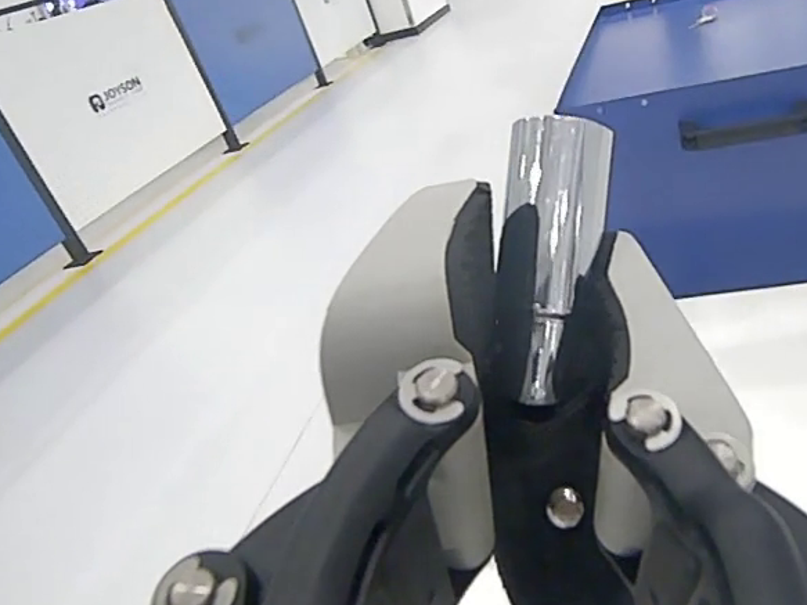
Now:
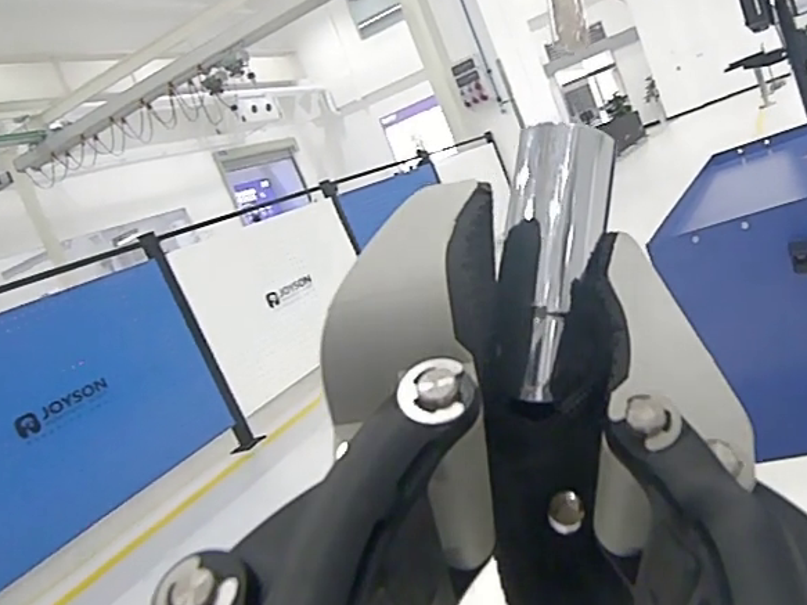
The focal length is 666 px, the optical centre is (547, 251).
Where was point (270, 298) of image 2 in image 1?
[94, 101]
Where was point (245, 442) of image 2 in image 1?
[79, 257]
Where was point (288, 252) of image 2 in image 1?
[111, 50]
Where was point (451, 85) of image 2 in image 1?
out of view
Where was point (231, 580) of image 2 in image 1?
on the gripper
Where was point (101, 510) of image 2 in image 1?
out of view
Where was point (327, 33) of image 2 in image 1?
out of view
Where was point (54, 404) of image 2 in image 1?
out of view
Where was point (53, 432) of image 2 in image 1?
out of view
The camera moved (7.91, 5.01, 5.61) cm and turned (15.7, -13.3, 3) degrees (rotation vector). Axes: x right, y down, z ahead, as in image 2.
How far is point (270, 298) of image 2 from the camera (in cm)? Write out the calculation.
Same point in image 1: (94, 101)
Lens distortion: too large to triangulate
Estimated depth ≈ 381.4 cm
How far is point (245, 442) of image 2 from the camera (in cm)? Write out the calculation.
Same point in image 1: (79, 257)
Lens distortion: too large to triangulate
Estimated depth ≈ 336.0 cm
